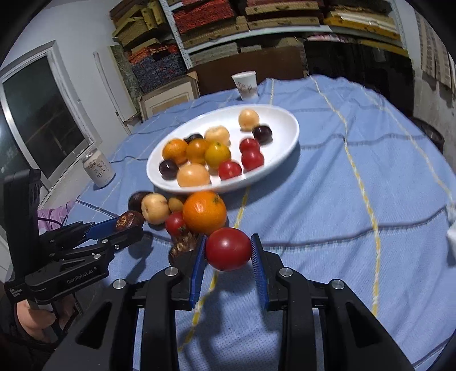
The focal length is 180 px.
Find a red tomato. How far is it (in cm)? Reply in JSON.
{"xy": [228, 248], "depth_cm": 10.7}
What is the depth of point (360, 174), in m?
0.177
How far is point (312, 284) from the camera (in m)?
0.069
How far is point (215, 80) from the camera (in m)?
1.172
